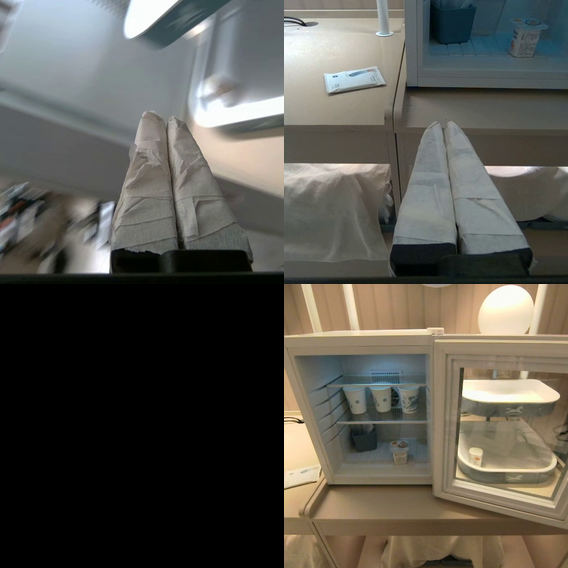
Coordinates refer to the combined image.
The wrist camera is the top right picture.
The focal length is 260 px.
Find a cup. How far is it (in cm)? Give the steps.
Pixel: (525, 36)
Endpoints: (526, 57), (530, 19)
Apparent span = sqrt((530 - 526)**2 + (57 - 19)**2) = 38 px
True span ~ 7.2 cm
Depth = focal length * true span / apparent span = 260 * 7.2 / 38 = 49.3 cm
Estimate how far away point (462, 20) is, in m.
0.557
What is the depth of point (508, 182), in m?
0.711
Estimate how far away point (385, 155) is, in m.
0.505
